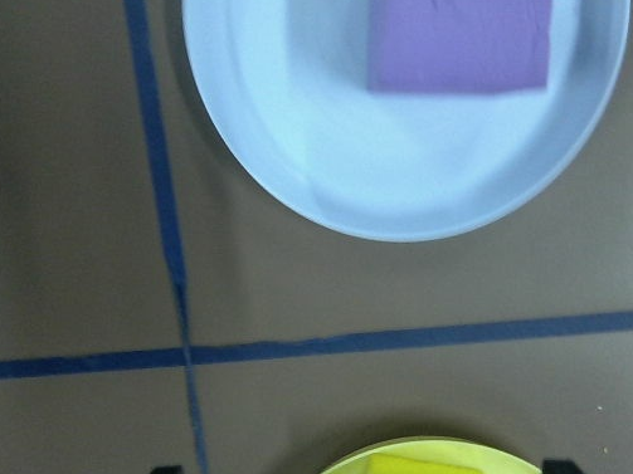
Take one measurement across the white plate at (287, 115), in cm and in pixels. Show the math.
Real size ≈ 19.0 cm
Edges: (204, 101), (607, 101)
Size in the image = 607 - 204 = 403 px
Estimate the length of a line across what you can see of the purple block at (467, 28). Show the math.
Real size ≈ 7.8 cm
Edges: (370, 28), (549, 28)
Size in the image = 549 - 370 = 179 px
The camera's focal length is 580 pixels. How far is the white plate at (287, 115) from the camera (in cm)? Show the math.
Distance from the camera = focal length * real size / size in the image = 580 * 19.0 / 403 = 27.3 cm
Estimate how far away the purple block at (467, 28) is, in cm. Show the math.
Distance from the camera = focal length * real size / size in the image = 580 * 7.8 / 179 = 25.3 cm
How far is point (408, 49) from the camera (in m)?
0.26
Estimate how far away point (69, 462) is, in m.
0.33
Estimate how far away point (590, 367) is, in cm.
31.3
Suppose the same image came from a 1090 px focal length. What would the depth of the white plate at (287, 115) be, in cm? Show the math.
Distance from the camera = focal length * real size / size in the image = 1090 * 19.0 / 403 = 51.4 cm
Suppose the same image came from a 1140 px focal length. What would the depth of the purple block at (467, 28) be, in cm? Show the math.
Distance from the camera = focal length * real size / size in the image = 1140 * 7.8 / 179 = 49.7 cm
